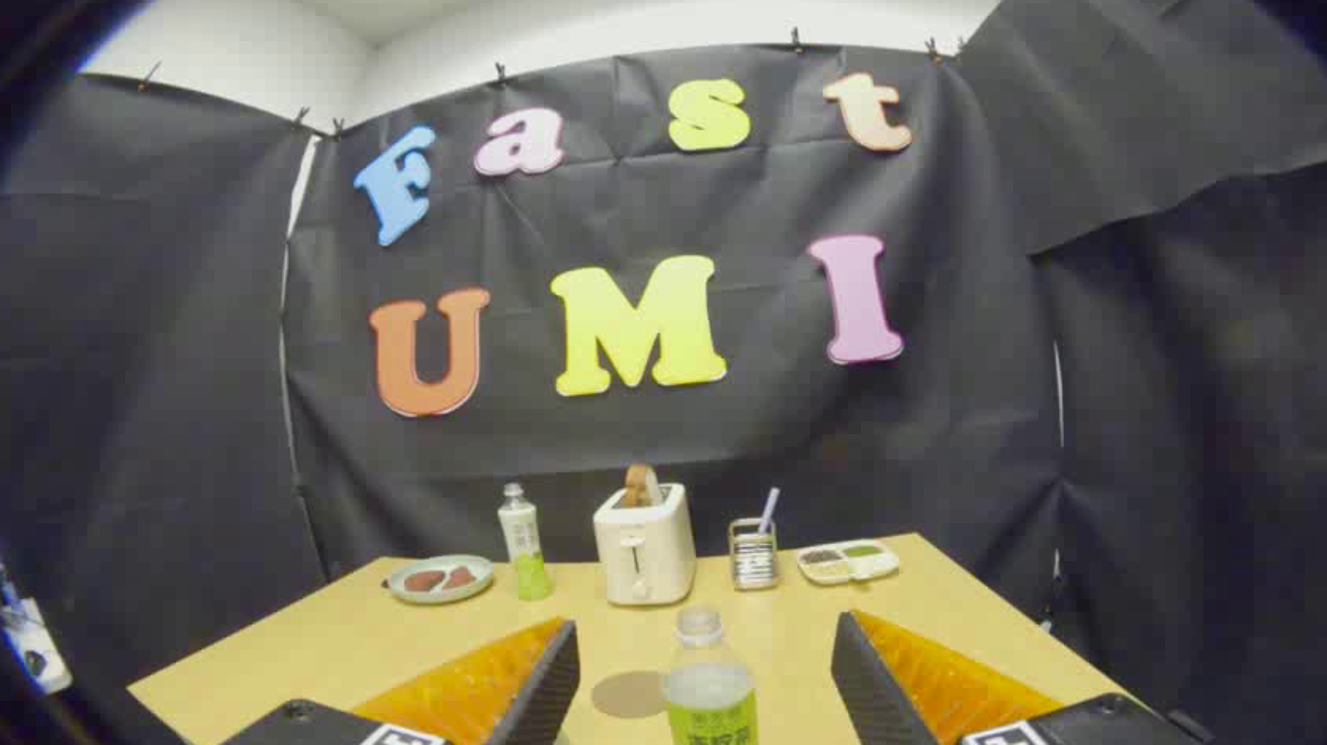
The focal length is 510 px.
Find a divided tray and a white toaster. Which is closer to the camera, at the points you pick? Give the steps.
Divided tray: at (847, 563), depth: about 75.6 cm
White toaster: at (644, 547), depth: about 68.1 cm
Depths: 68.1 < 75.6
Answer: white toaster
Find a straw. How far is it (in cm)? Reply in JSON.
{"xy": [769, 509], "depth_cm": 82.8}
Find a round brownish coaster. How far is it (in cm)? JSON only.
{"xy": [630, 695], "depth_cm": 45.1}
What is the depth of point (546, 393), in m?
0.98
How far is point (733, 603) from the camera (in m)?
0.68
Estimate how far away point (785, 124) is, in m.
0.99
